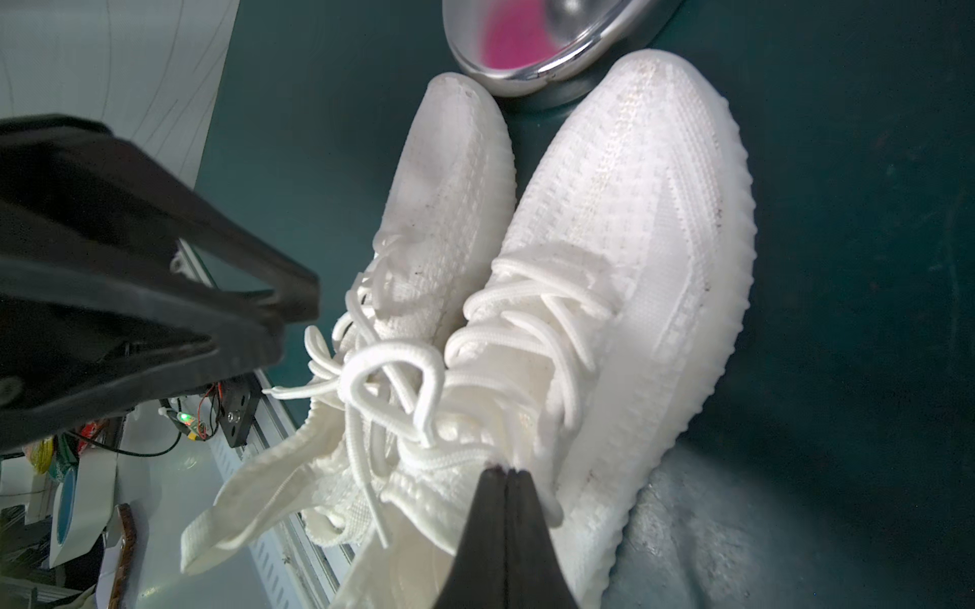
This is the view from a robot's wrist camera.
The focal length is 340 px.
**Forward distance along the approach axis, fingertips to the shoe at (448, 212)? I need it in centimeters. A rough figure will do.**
10 cm

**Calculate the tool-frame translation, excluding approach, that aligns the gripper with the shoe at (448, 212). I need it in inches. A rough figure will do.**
left 1 in / up 2 in

